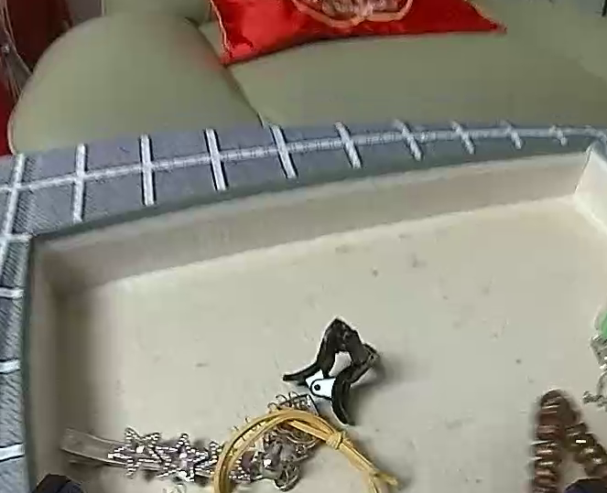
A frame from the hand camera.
**Question:** depth from camera for the point at column 205, row 353
(Unit: centimetres) Reply in plain English.
**Answer:** Estimated at 20.6 cm.

**Question:** Compute the depth of the point at column 487, row 263 in camera coordinates. (Unit: centimetres) Reply in plain English.
**Answer:** Depth: 25.0 cm.

**Question:** Distance from camera to the point at column 216, row 154 minus distance to the point at column 557, row 254: what is it in centimetres? Reply in plain English.
**Answer:** About 6.2 cm.

**Question:** The point at column 502, row 373 is less than 13 cm from camera, true? (Y/N)
**Answer:** N

**Question:** Distance between the point at column 216, row 154 and the point at column 262, row 355 please
(Unit: centimetres) Reply in plain English.
**Answer:** About 15.3 cm apart.

